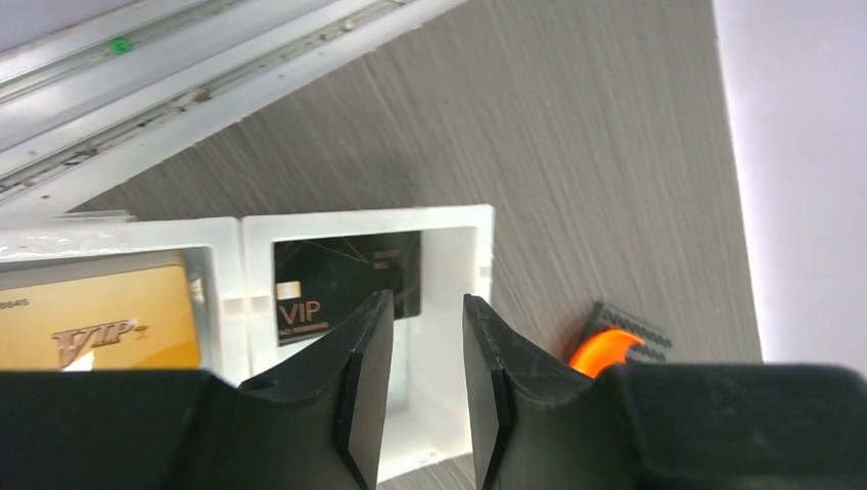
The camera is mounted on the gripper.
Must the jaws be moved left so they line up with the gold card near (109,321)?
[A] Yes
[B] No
[A]
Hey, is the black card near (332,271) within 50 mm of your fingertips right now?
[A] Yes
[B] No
[B]
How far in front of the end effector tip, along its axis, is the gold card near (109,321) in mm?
16 mm
